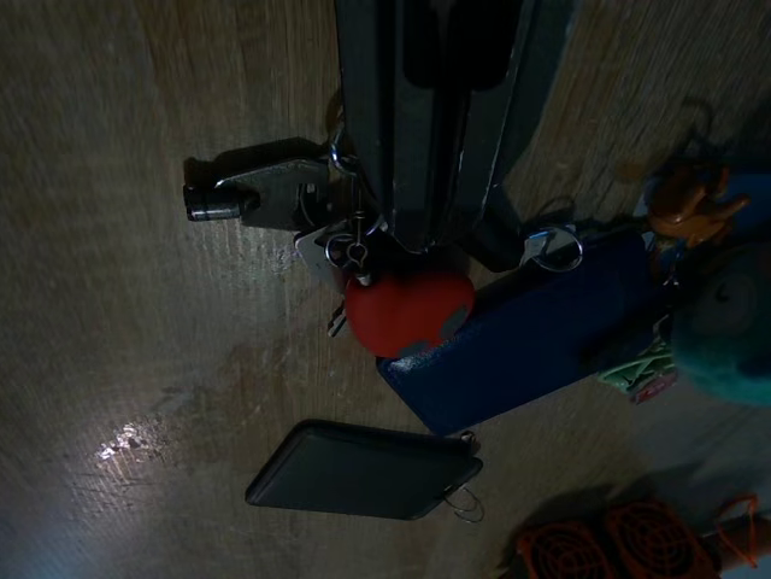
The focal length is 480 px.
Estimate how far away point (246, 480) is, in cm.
22.3
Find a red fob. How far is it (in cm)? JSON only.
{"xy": [400, 316], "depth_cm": 14.5}
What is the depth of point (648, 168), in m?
0.15
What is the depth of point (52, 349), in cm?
14.8
